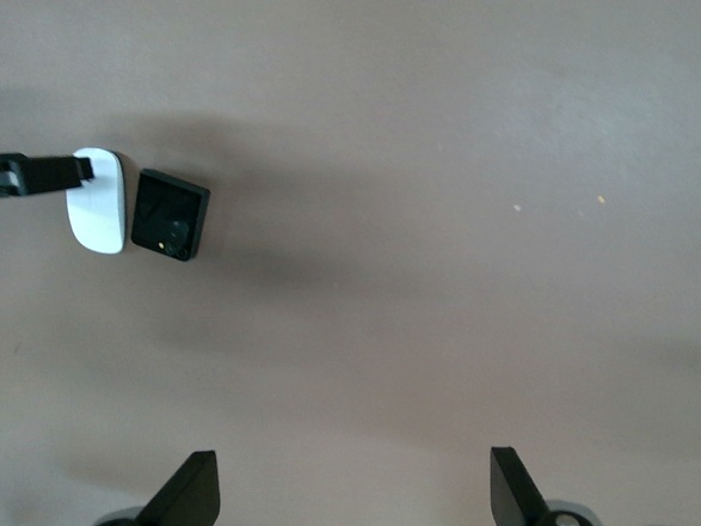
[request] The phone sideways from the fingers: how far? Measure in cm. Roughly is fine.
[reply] 22 left
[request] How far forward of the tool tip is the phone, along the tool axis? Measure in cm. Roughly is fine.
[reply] 34
